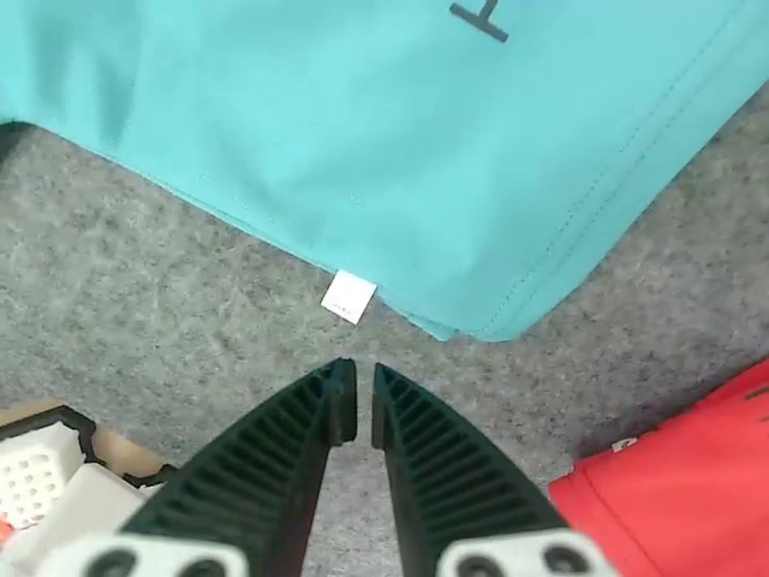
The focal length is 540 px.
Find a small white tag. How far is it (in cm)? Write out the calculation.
Pixel: (347, 296)
Edges: (329, 285), (367, 306)
Apparent size = √((367 − 329)² + (306 − 285)²) = 43 px
Physical size ≈ 1.6 cm
Depth = focal length × physical size ÷ apparent size = 540 × 1.6 ÷ 43 = 20.1 cm
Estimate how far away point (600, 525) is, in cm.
20.6
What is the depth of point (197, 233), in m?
0.196
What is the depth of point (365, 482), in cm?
25.1
